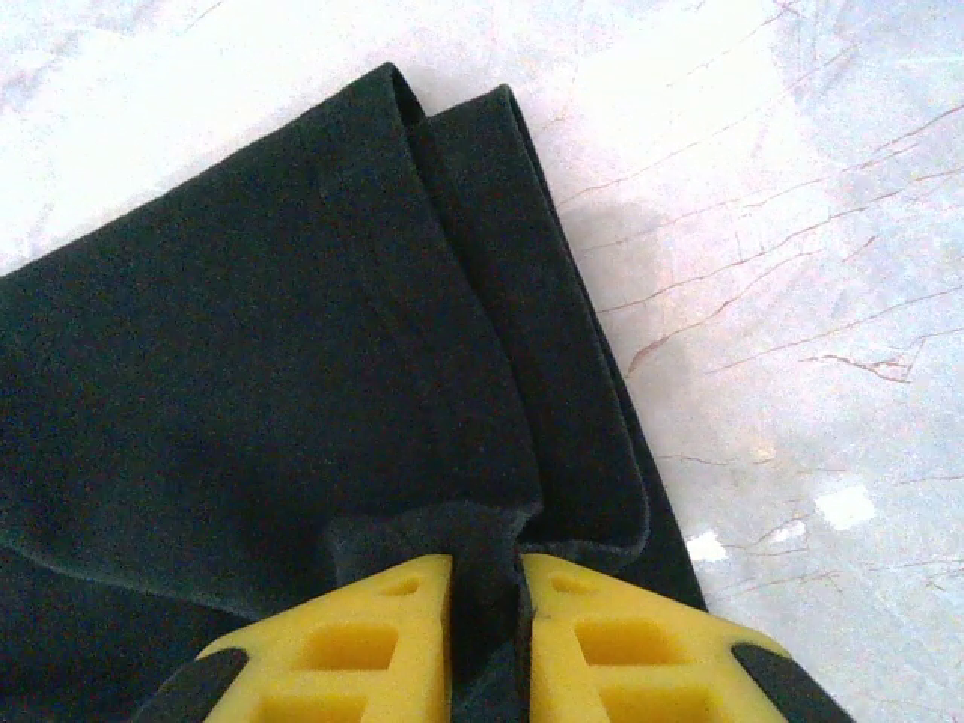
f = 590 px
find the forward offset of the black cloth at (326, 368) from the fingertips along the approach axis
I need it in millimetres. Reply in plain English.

To be level with the black cloth at (326, 368), the gripper must still advance 51 mm.

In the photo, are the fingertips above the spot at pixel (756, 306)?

No.

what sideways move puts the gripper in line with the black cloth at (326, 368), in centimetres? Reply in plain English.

Seen from the wrist camera, the black cloth at (326, 368) is offset from the fingertips by 3.5 cm left.

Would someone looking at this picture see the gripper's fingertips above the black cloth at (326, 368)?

No.

